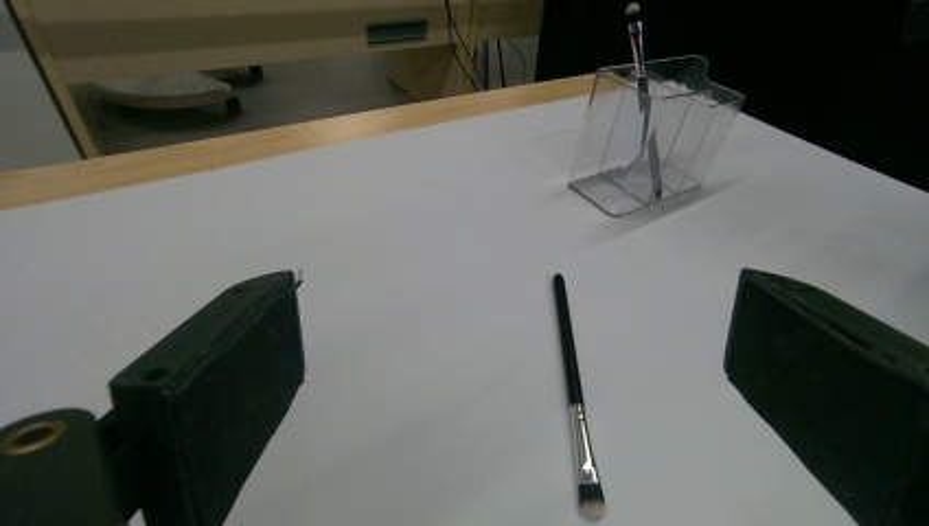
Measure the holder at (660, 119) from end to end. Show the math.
Real size: about 13.5 cm
Edge pixels: (637, 208), (678, 58)
Apparent size = sqrt((678 - 637)^2 + (208 - 58)^2) = 156 px
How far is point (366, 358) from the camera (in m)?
0.257
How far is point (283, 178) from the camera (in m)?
0.381
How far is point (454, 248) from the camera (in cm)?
33.6
